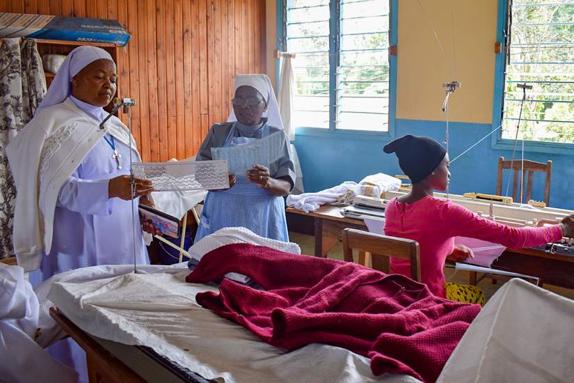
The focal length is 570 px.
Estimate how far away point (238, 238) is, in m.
1.967
